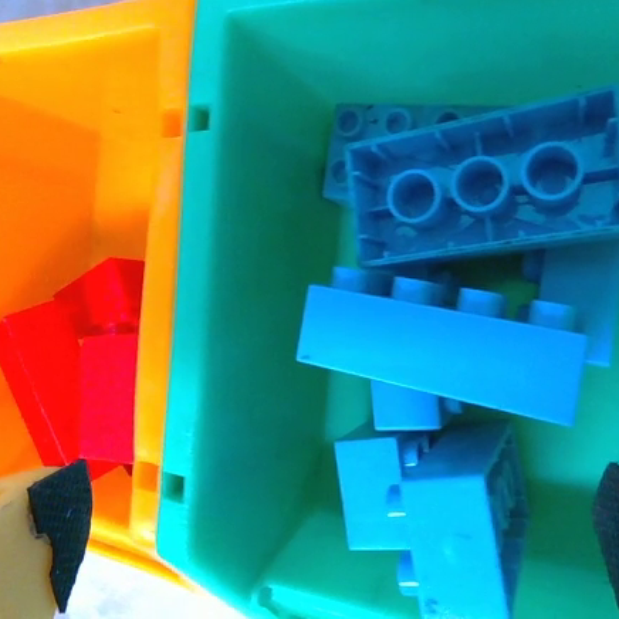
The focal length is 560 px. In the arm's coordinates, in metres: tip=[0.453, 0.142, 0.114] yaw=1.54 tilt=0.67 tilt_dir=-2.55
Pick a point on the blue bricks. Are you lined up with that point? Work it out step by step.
Blue bricks: pixel (443, 349)
Going straight down, the gripper lands at: (438, 429)
Gap right in the image ≈ 0.010 m
Gap up in the image ≈ 0.022 m
Image right, in the arm's axes = (cos(yaw), sin(yaw)) = (cos(1.54), sin(1.54)) = (0.031, 1.000)
Image up, in the arm's axes = (-sin(yaw), cos(yaw)) = (-1.000, 0.031)
Move = gap right * image right + gap up * image up = 0.010 * (0.031, 1.000) + 0.022 * (-1.000, 0.031) = (-0.022, 0.011) m
Goal = tip + move = (0.453, 0.142) + (-0.022, 0.011) = (0.431, 0.153) m
Length of the move = sqrt((-0.022)^2 + 0.011^2) = 0.025 m
Lined up (within 0.02 m)? 0.025 >= 0.02, so no
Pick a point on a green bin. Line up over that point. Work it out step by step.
Green bin: pixel (237, 149)
Going straight down, the gripper lands at: (438, 429)
Gap right in the image ≈ -0.039 m
Gap up in the image ≈ 0.072 m
Image right, in the arm's axes = (cos(yaw), sin(yaw)) = (cos(1.54), sin(1.54)) = (0.031, 1.000)
Image up, in the arm's axes = (-sin(yaw), cos(yaw)) = (-1.000, 0.031)
Move = gap right * image right + gap up * image up = -0.039 * (0.031, 1.000) + 0.072 * (-1.000, 0.031) = (-0.073, -0.037) m
Goal = tip + move = (0.453, 0.142) + (-0.073, -0.037) = (0.380, 0.105) m
Length of the move = sqrt((-0.073)^2 + (-0.037)^2) = 0.082 m
Lined up before the move (within 0.02 m)? 0.082 >= 0.02, so no
